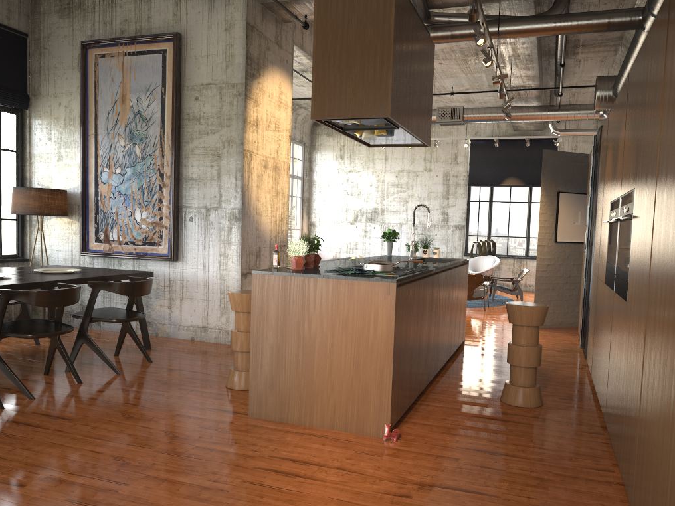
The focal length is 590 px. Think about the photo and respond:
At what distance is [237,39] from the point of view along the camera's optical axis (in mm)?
7868

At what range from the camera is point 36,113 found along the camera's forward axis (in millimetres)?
9067

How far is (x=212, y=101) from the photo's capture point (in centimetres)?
802

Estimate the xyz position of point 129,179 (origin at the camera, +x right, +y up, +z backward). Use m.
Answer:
(-2.98, 1.05, -8.45)

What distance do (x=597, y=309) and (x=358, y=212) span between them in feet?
42.7

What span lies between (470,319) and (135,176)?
647cm

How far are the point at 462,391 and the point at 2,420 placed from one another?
4.21 meters

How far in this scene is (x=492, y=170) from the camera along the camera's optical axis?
693 inches

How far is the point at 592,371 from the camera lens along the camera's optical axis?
21.2 ft

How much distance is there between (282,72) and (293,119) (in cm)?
939

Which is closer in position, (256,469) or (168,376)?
(256,469)

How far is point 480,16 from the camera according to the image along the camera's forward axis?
6.06m

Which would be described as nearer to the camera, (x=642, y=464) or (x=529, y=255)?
(x=642, y=464)

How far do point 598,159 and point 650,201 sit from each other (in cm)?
435

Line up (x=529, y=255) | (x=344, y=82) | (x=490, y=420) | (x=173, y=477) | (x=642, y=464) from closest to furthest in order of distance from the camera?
(x=642, y=464) → (x=173, y=477) → (x=344, y=82) → (x=490, y=420) → (x=529, y=255)

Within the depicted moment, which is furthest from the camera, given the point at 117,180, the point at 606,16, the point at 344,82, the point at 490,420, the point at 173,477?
the point at 117,180

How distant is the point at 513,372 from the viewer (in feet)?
18.6

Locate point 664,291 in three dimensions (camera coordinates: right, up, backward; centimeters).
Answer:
(157, -18, -282)

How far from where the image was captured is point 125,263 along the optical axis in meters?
8.59

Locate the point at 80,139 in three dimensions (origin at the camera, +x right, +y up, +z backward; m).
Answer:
(-3.82, 1.68, -8.80)

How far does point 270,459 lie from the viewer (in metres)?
4.10

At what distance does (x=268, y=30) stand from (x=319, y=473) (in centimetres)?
652

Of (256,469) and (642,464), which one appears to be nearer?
(642,464)
